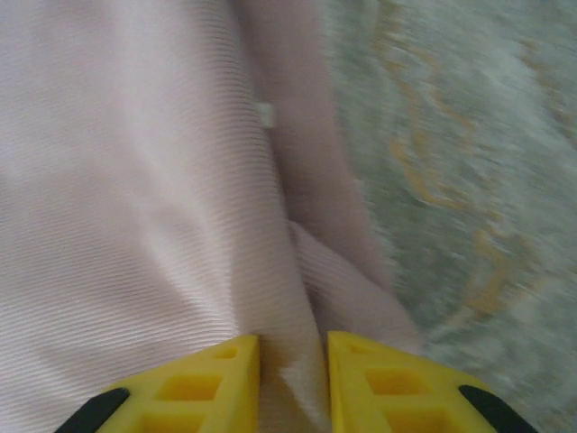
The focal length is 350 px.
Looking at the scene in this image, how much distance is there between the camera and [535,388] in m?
0.115

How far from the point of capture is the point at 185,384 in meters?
0.072

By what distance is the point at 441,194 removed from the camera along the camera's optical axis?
12.3 centimetres

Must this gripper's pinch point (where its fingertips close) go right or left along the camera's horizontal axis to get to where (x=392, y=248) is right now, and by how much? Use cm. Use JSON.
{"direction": "right", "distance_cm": 3.6}

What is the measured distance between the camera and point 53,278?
0.425 feet

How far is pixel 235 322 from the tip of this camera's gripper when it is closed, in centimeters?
1.7

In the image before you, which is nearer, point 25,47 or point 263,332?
point 263,332

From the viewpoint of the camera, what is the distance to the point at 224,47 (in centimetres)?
11.0

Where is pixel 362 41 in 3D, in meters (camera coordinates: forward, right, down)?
(0.131, 0.027, -0.066)

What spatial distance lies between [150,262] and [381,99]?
0.337 ft

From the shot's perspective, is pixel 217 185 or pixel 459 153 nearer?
pixel 217 185

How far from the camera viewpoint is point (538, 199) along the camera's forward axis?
4.57 inches

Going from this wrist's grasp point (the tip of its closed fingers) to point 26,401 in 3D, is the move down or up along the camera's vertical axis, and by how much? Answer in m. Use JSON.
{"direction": "down", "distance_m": 0.028}

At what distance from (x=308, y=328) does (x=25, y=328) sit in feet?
0.343

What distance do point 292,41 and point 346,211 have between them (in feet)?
0.231

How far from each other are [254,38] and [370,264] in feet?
0.326

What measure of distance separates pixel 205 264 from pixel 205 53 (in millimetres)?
65

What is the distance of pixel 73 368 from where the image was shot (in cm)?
11.9

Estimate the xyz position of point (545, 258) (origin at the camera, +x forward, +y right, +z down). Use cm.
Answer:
(11.5, 8.5, 1.4)

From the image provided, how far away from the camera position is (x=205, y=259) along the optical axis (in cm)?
11.0

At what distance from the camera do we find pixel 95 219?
0.444 ft

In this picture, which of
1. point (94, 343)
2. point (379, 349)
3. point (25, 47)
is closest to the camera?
point (379, 349)

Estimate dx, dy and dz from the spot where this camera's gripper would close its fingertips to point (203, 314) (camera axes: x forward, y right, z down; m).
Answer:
(0.022, -0.029, -0.003)

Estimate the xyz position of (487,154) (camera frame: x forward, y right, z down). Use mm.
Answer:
(120, 68, -21)

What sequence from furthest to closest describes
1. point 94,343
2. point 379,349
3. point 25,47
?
point 25,47 > point 94,343 > point 379,349

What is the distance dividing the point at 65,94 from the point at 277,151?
0.306 feet

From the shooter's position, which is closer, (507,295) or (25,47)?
(507,295)
